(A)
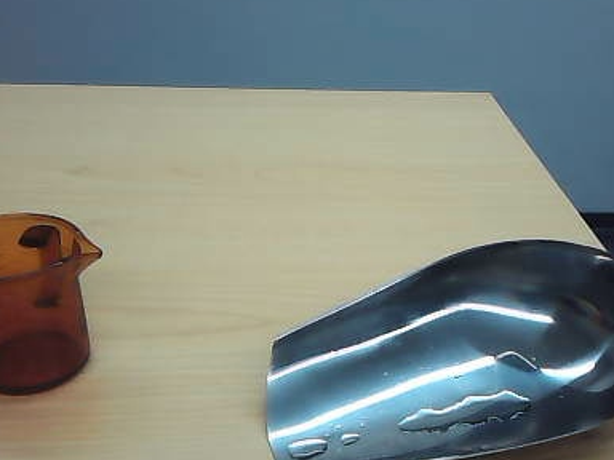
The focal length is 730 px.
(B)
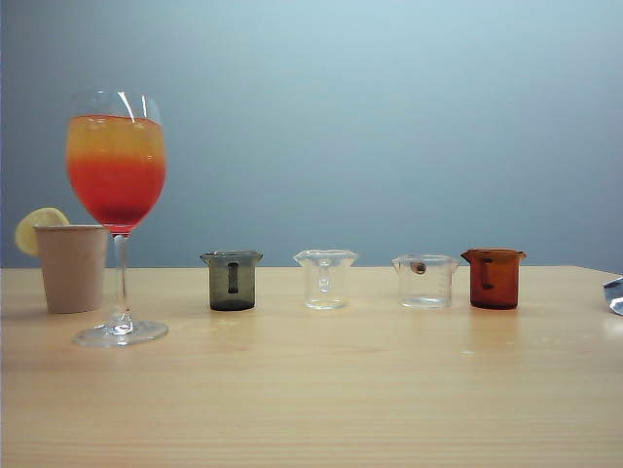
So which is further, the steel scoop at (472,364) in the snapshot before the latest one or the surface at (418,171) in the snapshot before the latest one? surface at (418,171) in the snapshot before the latest one
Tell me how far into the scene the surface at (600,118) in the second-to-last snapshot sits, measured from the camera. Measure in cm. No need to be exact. 185
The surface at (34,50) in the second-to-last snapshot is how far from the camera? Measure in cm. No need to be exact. 179
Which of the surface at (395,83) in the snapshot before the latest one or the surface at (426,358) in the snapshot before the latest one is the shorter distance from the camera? surface at (426,358) in the snapshot before the latest one
